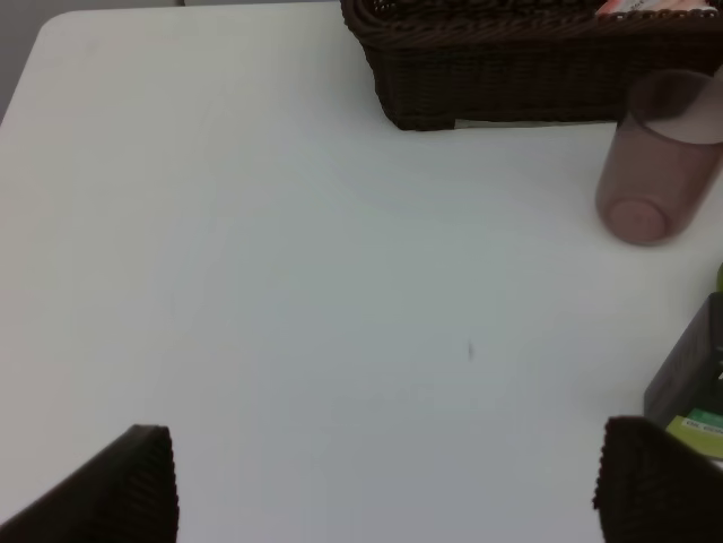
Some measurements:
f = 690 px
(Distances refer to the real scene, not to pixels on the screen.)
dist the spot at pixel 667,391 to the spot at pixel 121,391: 32.1 cm
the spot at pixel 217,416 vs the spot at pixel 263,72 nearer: the spot at pixel 217,416
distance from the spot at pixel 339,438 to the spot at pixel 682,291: 25.5 cm
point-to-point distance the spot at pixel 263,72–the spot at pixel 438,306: 30.1 cm
